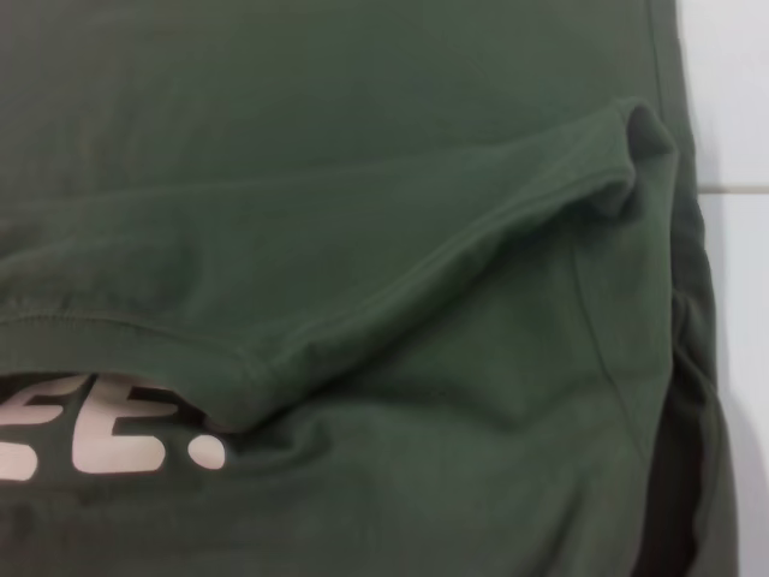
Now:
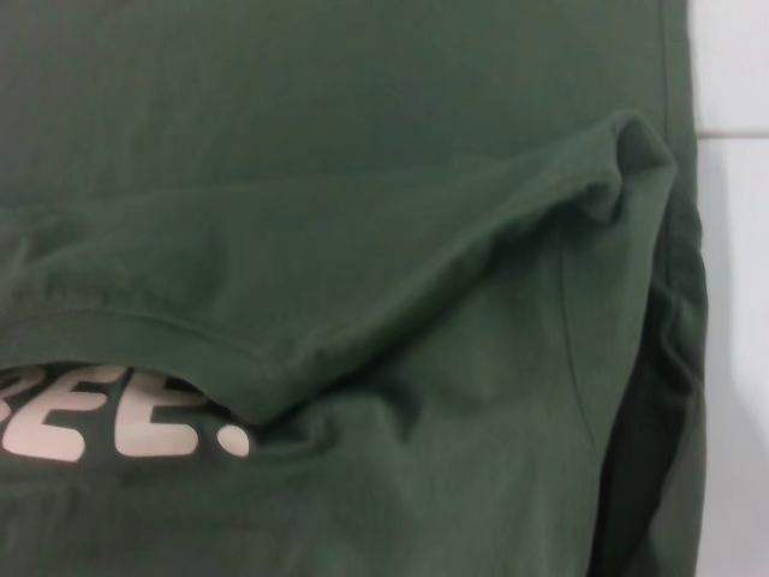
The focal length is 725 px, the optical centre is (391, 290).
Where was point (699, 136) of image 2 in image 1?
[702, 192]
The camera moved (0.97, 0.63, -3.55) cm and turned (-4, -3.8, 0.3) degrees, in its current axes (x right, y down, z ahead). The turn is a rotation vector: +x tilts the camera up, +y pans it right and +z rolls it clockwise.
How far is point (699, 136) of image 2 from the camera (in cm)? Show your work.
In image 1: (702, 192)
Lens distortion: small
With the camera's turn undone = (702, 192) rotated by (4, 3.8, -0.3) degrees = (764, 134)
Parallax in x = 764 - 699 = 65 px
Pixels from centre = 764 - 391 = 373 px
Depth = (focal length * move right - pixels from centre * move ahead) / parallax = (725 * 0.97 - 373 * (-3.55)) / 65 = (703.25 - (-1324.15)) / 65 = 2027.4 / 65 = 31.2 cm
